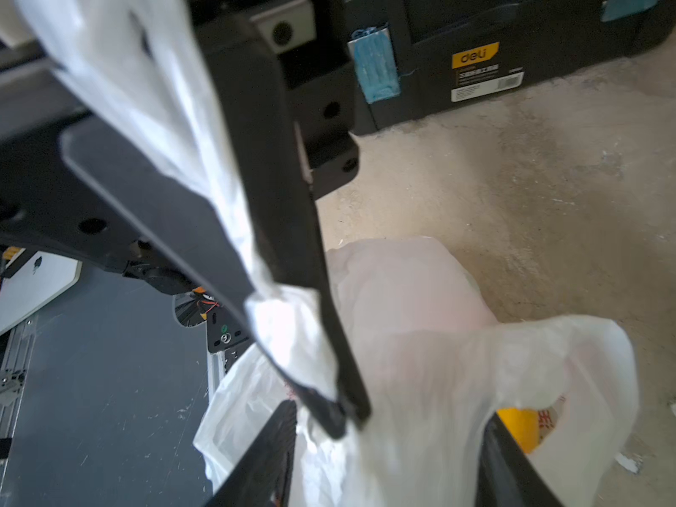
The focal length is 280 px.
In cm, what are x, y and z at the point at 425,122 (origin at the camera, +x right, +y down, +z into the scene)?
(12.7, -17.6, 40.2)

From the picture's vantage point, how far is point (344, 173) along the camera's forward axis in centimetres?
12.2

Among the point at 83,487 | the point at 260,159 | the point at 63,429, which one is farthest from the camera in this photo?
the point at 63,429

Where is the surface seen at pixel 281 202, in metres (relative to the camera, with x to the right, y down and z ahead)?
(-0.012, -0.010, 0.062)

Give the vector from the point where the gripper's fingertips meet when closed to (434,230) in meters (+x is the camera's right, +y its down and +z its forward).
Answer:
(0.112, -0.077, 0.249)

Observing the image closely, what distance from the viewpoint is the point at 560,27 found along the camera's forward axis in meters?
0.282

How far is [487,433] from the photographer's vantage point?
72 millimetres

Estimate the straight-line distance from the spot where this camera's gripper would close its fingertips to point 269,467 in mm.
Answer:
33

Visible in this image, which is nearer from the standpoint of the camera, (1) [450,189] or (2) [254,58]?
(2) [254,58]

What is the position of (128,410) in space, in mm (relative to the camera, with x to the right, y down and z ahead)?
(-309, 217, 446)

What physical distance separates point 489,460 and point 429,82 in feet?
1.249

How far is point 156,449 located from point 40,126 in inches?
18.61

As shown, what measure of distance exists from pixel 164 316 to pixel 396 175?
41.8 cm

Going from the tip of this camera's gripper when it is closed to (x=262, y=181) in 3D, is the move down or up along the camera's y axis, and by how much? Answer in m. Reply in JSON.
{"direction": "up", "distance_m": 0.064}

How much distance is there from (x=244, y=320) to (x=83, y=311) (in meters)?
0.695

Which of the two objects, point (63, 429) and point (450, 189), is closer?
point (450, 189)

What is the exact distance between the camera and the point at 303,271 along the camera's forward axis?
0.062 metres

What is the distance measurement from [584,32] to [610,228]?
200 millimetres

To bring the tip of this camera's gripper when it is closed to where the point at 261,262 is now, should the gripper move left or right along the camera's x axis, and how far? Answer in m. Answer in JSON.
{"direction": "left", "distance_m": 0.023}

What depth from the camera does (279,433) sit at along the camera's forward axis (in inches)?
3.17

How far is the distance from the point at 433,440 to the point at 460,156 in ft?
1.173

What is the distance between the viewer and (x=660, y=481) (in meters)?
0.201

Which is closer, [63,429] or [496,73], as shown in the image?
[496,73]

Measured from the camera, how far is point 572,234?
0.280 metres

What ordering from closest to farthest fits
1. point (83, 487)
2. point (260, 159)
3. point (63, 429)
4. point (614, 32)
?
point (260, 159), point (614, 32), point (83, 487), point (63, 429)

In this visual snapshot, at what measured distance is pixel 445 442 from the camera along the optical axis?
0.074 m

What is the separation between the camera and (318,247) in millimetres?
65
